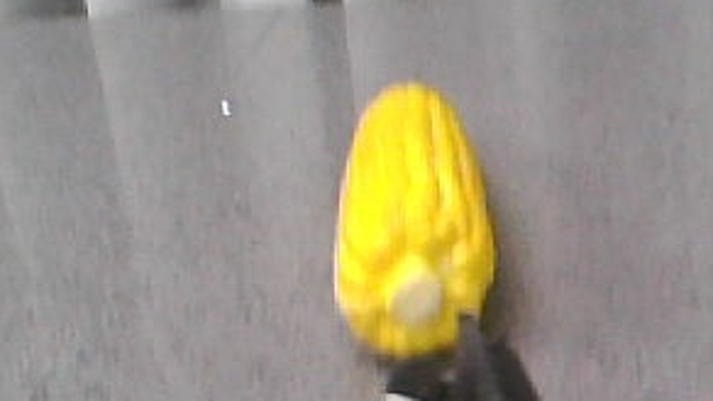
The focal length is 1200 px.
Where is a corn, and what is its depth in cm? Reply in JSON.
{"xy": [416, 245], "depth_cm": 34.5}
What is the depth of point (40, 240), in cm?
46.9
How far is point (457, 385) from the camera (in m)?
0.10
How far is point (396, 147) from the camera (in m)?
0.41
